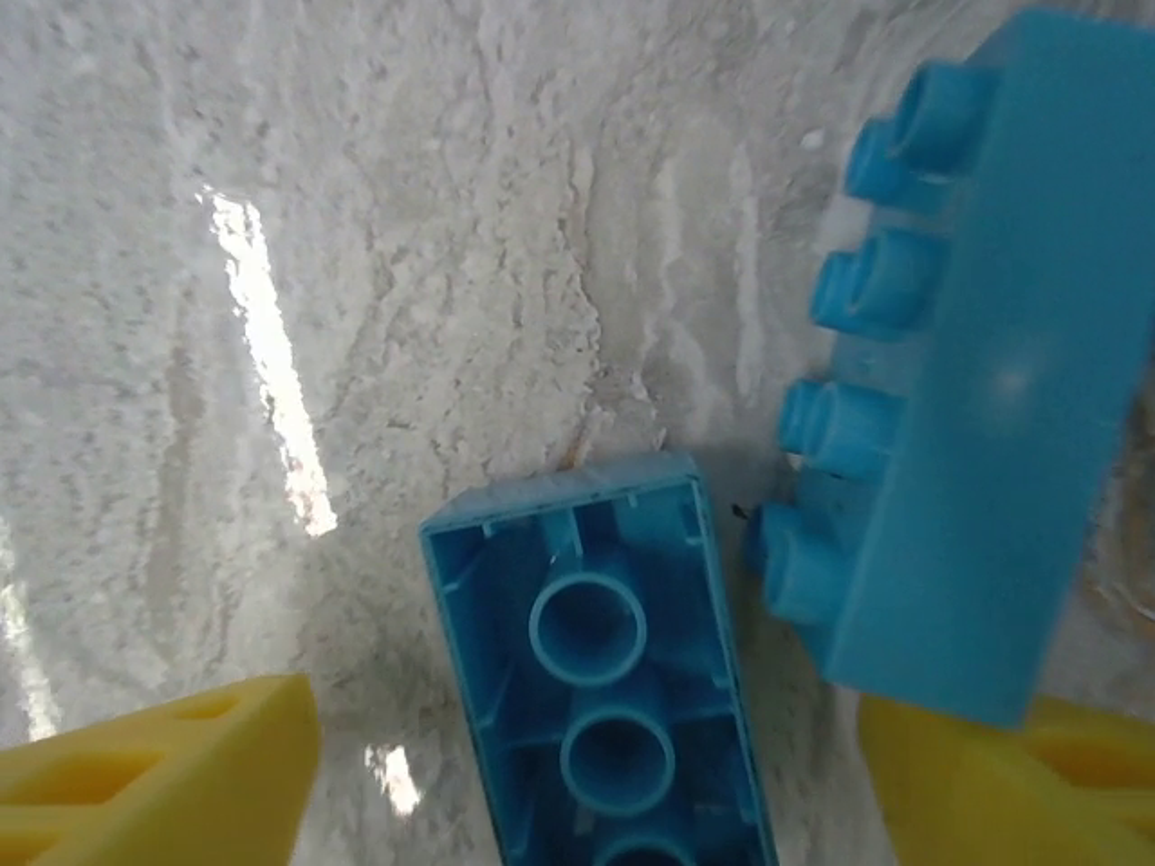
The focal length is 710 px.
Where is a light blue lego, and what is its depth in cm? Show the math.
Location: (607, 789)
Opposite edges: (466, 706), (734, 655)
Apparent size = √((734 - 466)² + (706 - 655)²) = 273 px
Actual size ≈ 3.1 cm
Distance from the camera = focal length · actual size / apparent size = 710 · 3.1 / 273 = 8.1 cm
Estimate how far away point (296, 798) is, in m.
0.087
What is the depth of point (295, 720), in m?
0.086
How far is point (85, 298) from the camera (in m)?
0.101
